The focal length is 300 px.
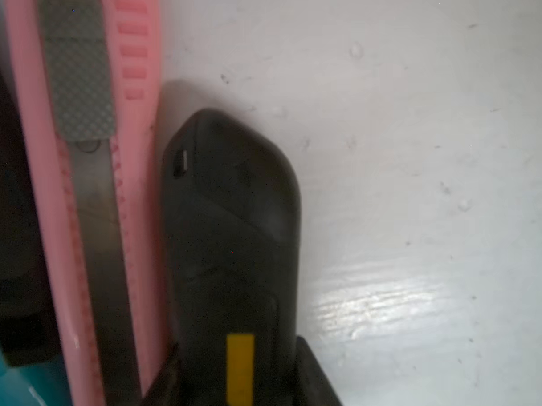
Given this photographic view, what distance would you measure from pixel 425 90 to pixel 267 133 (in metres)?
0.045

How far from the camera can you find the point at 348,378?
10.4cm

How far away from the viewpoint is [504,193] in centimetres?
9.7

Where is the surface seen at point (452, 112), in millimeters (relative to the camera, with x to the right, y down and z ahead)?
(51, -24, 90)

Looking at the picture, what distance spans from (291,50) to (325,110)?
18 millimetres

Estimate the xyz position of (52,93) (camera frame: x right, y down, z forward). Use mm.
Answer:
(-49, -23, 61)

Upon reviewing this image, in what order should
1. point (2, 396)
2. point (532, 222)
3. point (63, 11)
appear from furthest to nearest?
point (532, 222)
point (2, 396)
point (63, 11)

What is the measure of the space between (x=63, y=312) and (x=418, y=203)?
0.102m

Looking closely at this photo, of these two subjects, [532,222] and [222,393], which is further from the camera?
[532,222]

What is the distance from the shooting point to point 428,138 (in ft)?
0.299

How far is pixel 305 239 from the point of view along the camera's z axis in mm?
93

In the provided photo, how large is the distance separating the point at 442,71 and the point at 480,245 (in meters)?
0.050

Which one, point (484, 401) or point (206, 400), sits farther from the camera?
point (484, 401)

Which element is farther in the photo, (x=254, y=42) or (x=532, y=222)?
(x=532, y=222)

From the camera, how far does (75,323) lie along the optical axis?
0.074m

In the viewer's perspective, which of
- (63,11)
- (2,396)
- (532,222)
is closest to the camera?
(63,11)

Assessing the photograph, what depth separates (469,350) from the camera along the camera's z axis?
0.348 feet

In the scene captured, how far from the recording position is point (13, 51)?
57 mm

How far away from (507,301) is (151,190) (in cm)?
11.2

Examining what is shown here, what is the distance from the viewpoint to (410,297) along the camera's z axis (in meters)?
0.101

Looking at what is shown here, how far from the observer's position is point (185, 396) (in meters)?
0.083

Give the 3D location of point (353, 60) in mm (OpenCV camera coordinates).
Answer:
(22, -37, 84)

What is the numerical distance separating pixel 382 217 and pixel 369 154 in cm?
1.8
